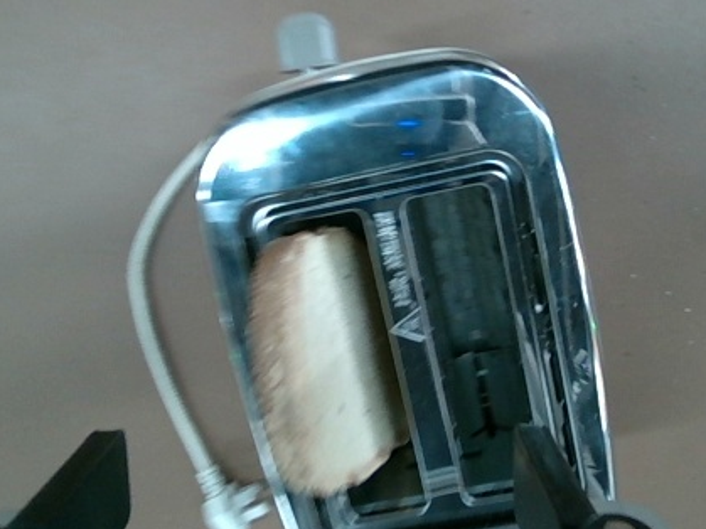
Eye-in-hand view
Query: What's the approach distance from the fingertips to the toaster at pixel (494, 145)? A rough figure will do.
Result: Approximately 10 cm.
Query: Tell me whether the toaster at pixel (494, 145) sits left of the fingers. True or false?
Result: False.
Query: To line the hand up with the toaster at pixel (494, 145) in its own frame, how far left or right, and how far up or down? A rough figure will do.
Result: 6 cm right, 7 cm up.
